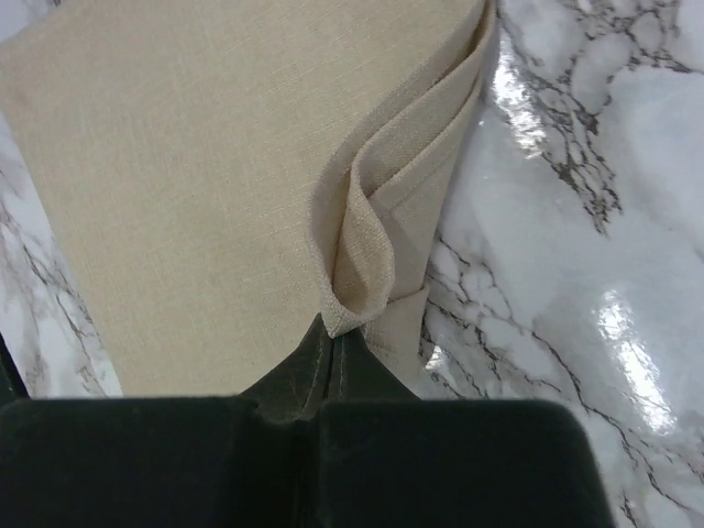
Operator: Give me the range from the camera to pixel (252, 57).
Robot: The camera is 19.7 centimeters from pixel (252, 57).
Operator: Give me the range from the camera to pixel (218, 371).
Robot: The camera is 23.3 centimeters from pixel (218, 371).
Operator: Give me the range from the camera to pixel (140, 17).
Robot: The camera is 21.7 centimeters from pixel (140, 17).
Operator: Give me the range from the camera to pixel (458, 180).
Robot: The camera is 17.3 centimeters from pixel (458, 180).
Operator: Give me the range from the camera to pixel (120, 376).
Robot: The camera is 26.5 centimeters from pixel (120, 376).
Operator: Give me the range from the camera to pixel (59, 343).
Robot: The camera is 28.7 centimeters from pixel (59, 343).
